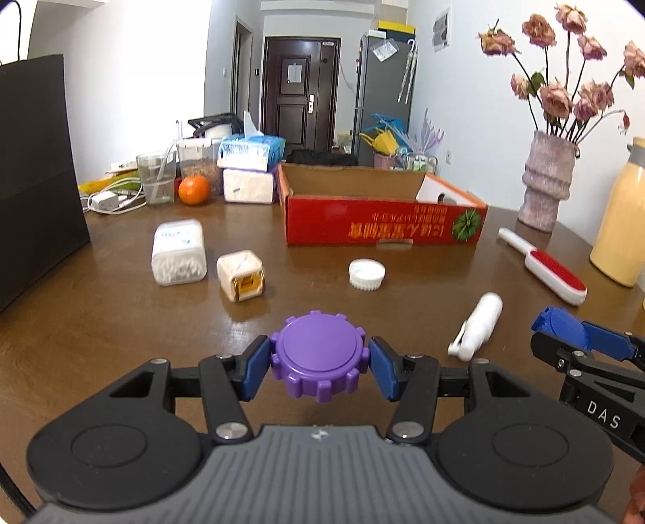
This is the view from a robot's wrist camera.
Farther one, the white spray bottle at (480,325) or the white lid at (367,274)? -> the white lid
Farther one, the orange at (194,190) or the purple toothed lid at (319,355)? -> the orange
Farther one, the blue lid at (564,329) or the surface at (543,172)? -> the surface at (543,172)
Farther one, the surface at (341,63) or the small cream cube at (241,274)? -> the surface at (341,63)
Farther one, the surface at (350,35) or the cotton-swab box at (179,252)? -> the surface at (350,35)
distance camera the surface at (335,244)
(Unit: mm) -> 426 millimetres
